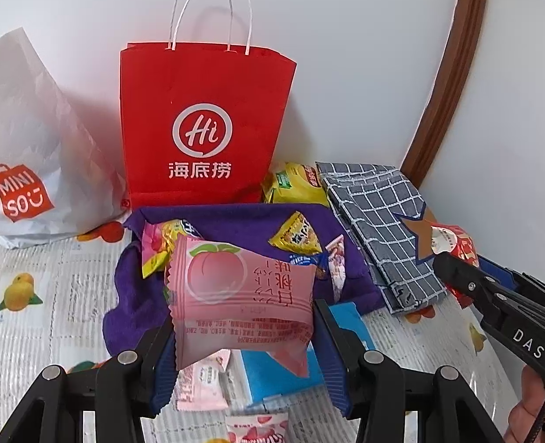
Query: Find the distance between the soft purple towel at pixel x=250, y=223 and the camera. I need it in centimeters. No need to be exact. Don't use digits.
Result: Forty-five centimetres.
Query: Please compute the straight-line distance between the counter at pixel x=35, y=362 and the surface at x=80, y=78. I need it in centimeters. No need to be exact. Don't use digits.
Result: Forty-two centimetres.
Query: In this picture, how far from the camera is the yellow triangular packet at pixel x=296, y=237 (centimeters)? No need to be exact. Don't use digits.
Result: Forty-one centimetres.
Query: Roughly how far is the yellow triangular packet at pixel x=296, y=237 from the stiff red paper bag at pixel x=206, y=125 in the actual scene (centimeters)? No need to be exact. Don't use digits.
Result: Twenty-one centimetres.
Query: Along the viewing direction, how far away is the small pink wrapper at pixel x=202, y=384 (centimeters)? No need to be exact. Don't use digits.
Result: Twenty-four centimetres.
